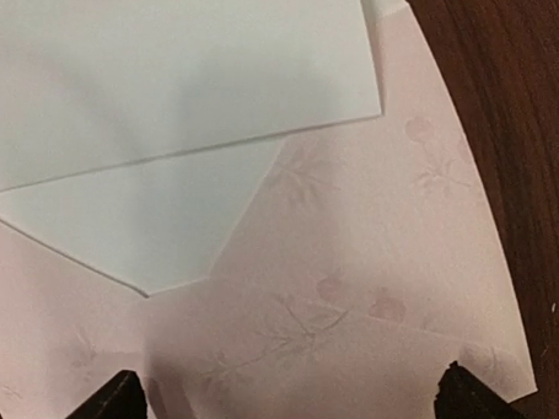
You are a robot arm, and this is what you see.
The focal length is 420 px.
Before approaching the paper at (173, 17), the arm must first move 1.2 in to the left and 3.3 in up.
In the pointing direction, the distance still to close between the jaws and the envelope at (359, 278) is 0.7 in.
The left/right gap between the gripper fingers and the envelope at (359, 278) measures 0.6 in to the right.
The distance between the lens and the paper at (173, 17) is 3.8 in.
